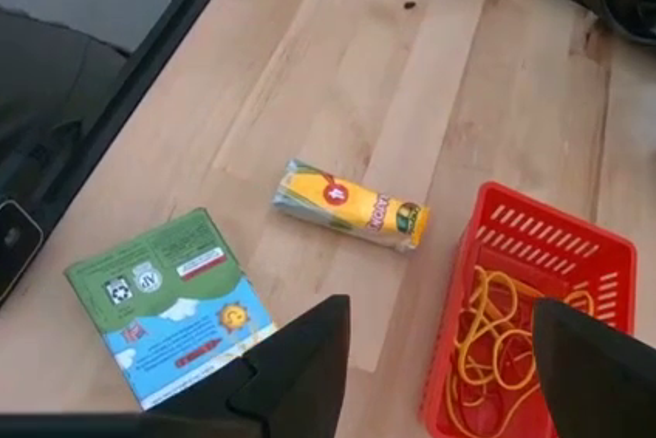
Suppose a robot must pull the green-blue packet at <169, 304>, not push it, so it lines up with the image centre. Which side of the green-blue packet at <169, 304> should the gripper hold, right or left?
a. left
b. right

b

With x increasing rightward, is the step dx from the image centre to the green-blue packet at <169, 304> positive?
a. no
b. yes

a

